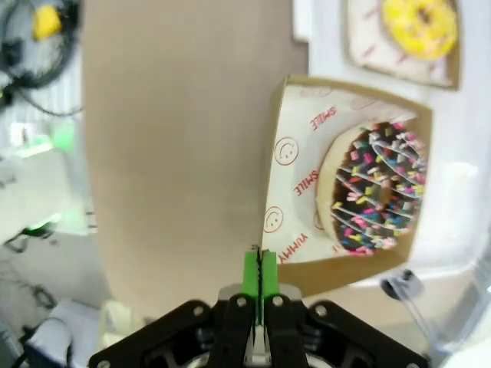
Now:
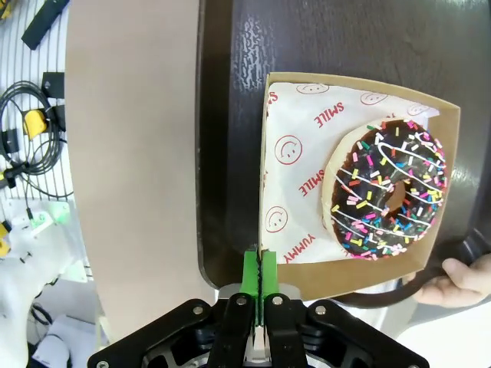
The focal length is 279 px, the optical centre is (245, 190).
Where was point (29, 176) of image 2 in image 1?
[31, 93]
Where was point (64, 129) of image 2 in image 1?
[83, 26]
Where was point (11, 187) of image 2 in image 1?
[9, 108]
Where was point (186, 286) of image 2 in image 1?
[235, 219]
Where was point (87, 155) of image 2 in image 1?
[112, 13]
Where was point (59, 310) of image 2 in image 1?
[63, 293]
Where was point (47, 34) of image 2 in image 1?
out of view
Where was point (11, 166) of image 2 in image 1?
[12, 81]
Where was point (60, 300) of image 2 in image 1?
[66, 282]
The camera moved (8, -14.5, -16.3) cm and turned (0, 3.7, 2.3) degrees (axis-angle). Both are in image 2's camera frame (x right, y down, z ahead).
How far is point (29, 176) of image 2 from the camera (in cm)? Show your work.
Same point in image 1: (31, 93)
Lens distortion: too large to triangulate
Depth ~ 55.1 cm
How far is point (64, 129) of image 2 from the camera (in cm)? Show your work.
Same point in image 1: (83, 26)
Lens distortion: too large to triangulate
Depth ~ 51.4 cm
